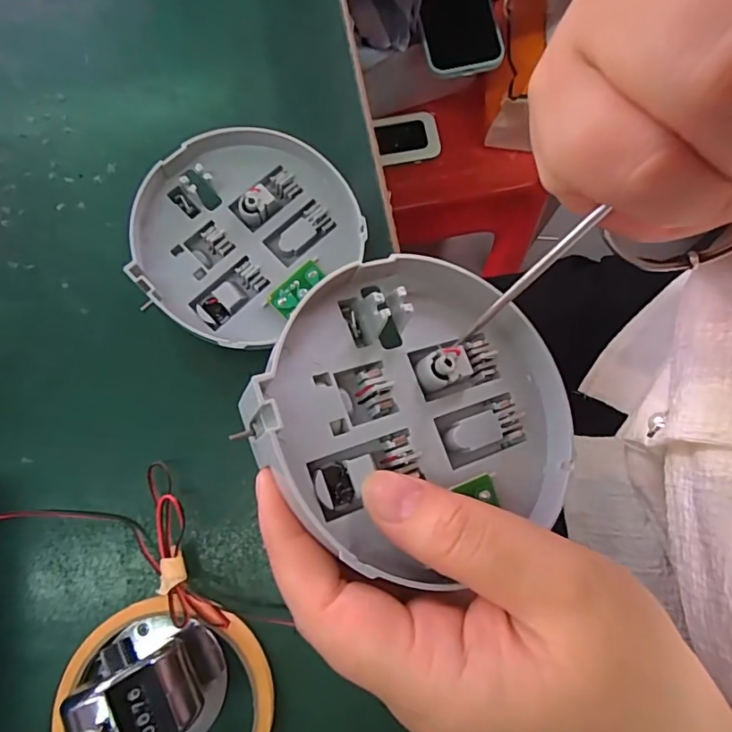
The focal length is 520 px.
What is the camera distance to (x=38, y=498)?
0.795 ft

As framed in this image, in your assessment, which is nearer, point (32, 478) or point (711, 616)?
point (711, 616)

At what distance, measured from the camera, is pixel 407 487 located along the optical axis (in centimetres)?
15.3

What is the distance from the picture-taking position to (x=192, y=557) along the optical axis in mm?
237

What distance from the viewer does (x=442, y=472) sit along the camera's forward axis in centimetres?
17.2

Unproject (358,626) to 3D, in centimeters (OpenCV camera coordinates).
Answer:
(-0.2, 6.7, 13.3)

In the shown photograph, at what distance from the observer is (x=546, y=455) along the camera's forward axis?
7.34 inches

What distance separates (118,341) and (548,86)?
22.2 centimetres

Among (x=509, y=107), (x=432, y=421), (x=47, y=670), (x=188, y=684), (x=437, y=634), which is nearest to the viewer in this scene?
(x=437, y=634)

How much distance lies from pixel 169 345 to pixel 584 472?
0.27m

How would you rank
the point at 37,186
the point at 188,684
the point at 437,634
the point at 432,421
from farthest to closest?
the point at 37,186, the point at 188,684, the point at 432,421, the point at 437,634

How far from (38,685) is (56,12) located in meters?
0.35

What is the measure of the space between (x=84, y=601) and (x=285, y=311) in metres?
0.16

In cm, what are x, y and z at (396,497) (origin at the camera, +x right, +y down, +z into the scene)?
(0.9, 3.8, 15.2)

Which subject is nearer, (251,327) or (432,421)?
(432,421)

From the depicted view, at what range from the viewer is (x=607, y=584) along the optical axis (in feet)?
0.45

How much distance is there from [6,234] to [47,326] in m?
0.06

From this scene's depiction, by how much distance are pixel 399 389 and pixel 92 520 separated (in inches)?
6.51

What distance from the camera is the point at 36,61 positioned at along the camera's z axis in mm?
292

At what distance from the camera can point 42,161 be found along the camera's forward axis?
0.28m

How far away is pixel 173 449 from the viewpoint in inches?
9.92

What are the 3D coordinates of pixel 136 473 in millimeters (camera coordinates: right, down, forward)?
(-109, 51, 248)

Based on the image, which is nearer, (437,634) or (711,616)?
(437,634)
